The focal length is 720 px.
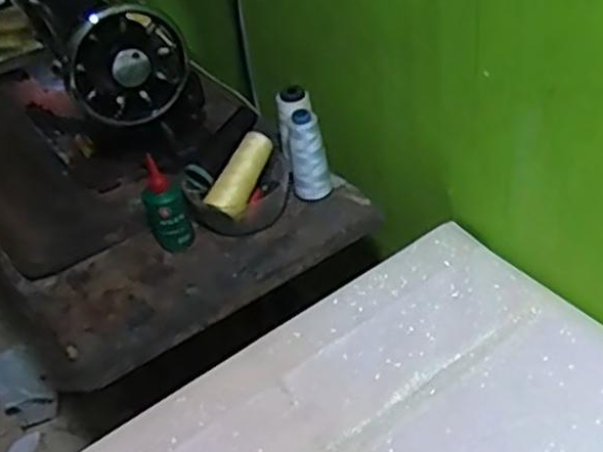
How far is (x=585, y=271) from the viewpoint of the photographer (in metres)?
0.670

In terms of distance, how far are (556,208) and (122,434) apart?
1.473 feet

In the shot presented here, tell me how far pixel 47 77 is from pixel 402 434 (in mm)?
773

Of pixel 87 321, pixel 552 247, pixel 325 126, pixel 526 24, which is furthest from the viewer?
pixel 325 126

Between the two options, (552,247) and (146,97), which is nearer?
(552,247)

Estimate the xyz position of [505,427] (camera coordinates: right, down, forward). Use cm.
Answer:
(18.2, 18.1, 62.1)

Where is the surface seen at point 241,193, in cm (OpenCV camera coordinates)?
(-6.5, -3.6, 84.9)

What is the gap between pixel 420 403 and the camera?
0.660 metres

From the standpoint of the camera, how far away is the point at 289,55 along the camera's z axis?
3.040 ft

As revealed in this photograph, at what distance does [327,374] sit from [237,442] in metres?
0.104

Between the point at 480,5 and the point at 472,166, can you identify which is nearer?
the point at 480,5

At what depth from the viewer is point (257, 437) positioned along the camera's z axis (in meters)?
0.652

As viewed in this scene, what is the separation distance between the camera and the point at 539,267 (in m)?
0.725

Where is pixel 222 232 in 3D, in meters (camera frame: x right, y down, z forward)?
(-0.086, 0.008, 0.851)

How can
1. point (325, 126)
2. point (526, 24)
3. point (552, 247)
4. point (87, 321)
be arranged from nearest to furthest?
point (526, 24) < point (552, 247) < point (87, 321) < point (325, 126)

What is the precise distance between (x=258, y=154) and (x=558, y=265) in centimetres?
36.8

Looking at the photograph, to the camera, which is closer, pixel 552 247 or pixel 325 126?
pixel 552 247

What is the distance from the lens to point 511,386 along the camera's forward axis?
25.65 inches

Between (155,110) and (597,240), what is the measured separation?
52.8 cm

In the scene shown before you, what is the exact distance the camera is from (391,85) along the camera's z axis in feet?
2.673

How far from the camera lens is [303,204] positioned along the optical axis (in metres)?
0.898

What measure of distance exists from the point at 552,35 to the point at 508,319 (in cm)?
28.2

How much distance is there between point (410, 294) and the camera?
2.470 ft
